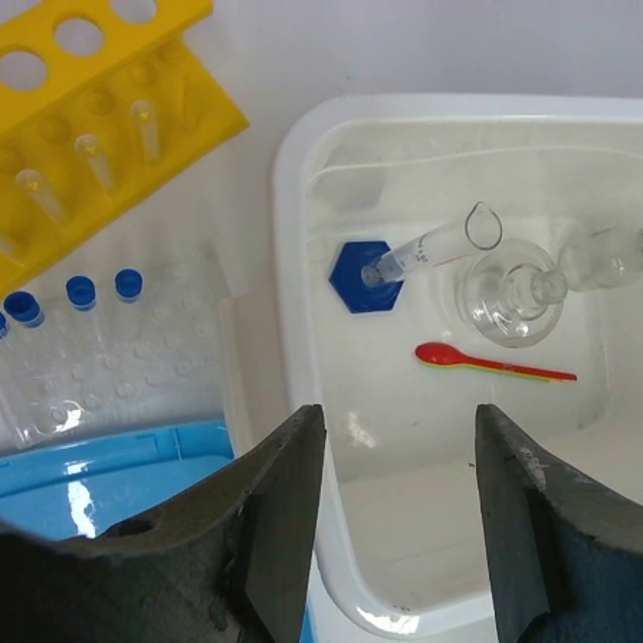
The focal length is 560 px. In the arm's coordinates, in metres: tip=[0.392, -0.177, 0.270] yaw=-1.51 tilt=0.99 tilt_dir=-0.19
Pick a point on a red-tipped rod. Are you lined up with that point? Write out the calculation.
Red-tipped rod: at (491, 364)
Going straight down, the gripper lands at: (269, 396)
Gap right in the image ~ 0.172 m
Gap up in the image ~ 0.023 m
Image right, in the arm's axes = (cos(yaw), sin(yaw)) = (cos(-1.51), sin(-1.51)) = (0.061, -0.998)
Image up, in the arm's axes = (-sin(yaw), cos(yaw)) = (0.998, 0.061)
Move = gap right * image right + gap up * image up = 0.172 * (0.061, -0.998) + 0.023 * (0.998, 0.061) = (0.033, -0.170) m
Goal = tip + move = (0.392, -0.177) + (0.033, -0.170) = (0.425, -0.347) m
Distance to move = sqrt(0.033**2 + (-0.170)**2) = 0.173 m
Lined up (within 0.02 m)? 0.173 >= 0.02, so no
